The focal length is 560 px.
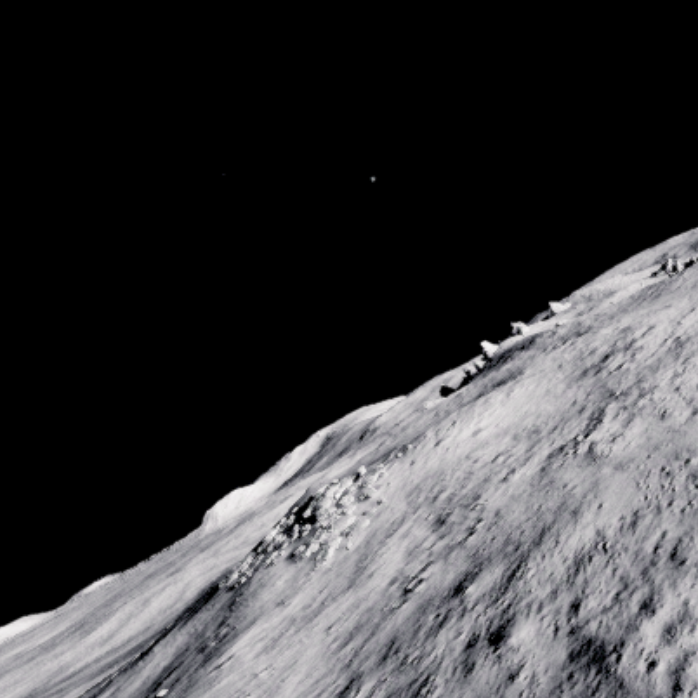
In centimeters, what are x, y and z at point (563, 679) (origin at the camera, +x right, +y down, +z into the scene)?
(505, 782, 1260)

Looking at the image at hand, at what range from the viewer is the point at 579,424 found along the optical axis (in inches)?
1076

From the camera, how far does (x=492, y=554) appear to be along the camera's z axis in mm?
20430

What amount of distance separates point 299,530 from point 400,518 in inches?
440

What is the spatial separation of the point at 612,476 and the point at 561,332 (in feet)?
142

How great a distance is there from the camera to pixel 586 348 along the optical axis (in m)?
42.1

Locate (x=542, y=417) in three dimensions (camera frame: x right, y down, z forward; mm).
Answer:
(11089, 4064, 31375)

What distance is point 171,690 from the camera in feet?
90.5

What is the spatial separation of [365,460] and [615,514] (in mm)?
34200

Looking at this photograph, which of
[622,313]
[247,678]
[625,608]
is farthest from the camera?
[622,313]

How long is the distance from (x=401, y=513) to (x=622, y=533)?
601 inches

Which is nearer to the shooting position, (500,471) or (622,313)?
(500,471)

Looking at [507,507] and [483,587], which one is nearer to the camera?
[483,587]

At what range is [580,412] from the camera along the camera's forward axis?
94.4 ft

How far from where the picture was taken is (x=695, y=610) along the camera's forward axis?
12.2 metres

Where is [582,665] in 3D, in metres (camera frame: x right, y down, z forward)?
(5.51, 7.52, 12.64)

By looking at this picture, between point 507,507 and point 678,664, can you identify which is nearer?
point 678,664

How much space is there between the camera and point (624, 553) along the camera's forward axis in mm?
15750

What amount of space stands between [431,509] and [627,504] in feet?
38.8

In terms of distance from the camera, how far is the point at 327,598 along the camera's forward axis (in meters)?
26.2

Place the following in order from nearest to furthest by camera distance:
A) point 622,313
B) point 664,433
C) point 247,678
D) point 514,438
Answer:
point 664,433
point 247,678
point 514,438
point 622,313

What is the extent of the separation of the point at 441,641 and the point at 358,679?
10.6 ft

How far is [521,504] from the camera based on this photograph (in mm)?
22898
